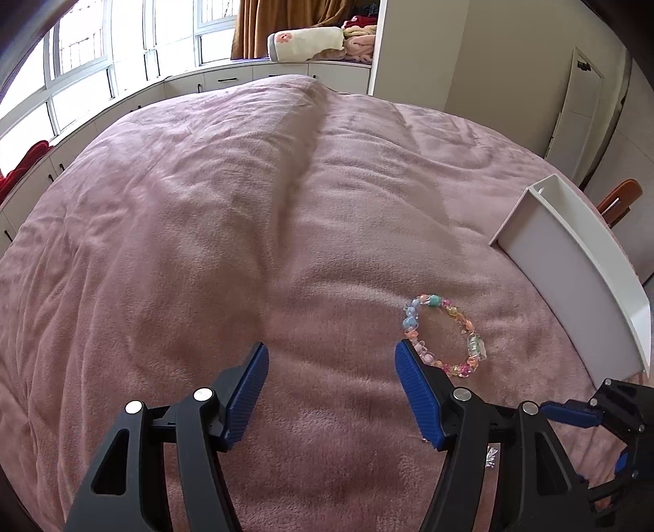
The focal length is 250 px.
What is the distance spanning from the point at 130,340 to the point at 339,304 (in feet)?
0.511

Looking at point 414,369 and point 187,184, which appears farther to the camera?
point 187,184

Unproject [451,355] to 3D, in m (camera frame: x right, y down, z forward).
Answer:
(0.096, 0.057, 0.174)

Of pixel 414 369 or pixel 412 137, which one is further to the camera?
pixel 412 137

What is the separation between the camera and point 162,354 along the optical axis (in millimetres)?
131

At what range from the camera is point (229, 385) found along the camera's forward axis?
0.080 metres

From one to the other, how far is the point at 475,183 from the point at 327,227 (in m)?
0.303

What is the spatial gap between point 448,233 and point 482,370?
15.6 cm

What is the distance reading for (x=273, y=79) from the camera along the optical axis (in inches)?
18.55

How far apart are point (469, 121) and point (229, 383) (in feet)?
2.999

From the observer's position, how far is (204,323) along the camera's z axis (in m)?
0.153

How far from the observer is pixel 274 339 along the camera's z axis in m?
0.171

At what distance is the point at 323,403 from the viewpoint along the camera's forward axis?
0.146 metres

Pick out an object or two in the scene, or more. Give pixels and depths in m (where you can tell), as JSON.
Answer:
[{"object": "pink blanket", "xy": [245, 225], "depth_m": 0.205}, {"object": "wooden chair", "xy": [619, 197]}]

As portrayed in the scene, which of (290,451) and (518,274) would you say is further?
(518,274)

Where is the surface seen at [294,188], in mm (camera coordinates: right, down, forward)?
(-38, -103, 258)

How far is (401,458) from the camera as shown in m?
0.128

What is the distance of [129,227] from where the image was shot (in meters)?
0.205
